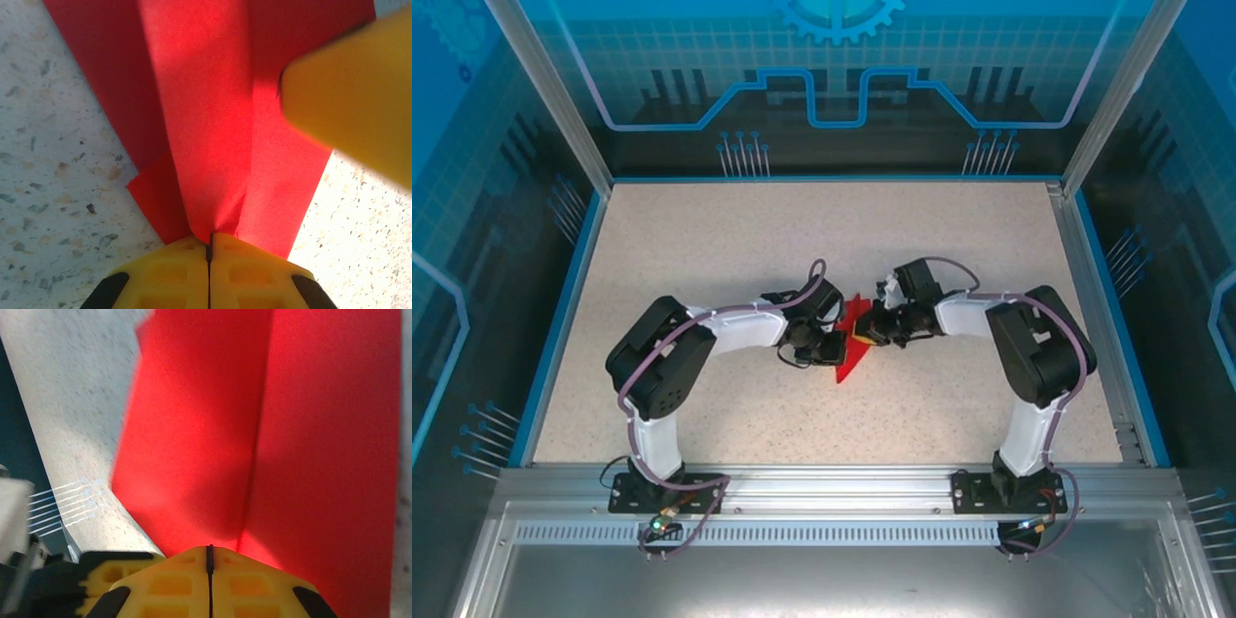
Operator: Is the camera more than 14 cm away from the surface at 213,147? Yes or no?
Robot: No
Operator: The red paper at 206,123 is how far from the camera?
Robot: About 7.2 cm
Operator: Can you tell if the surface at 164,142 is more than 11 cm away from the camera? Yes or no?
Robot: No
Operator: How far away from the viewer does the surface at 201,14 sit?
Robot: About 6.2 cm
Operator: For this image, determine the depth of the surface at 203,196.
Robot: About 7.9 cm
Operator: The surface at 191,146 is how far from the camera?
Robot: About 7.3 cm
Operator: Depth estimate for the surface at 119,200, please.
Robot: About 7.5 cm
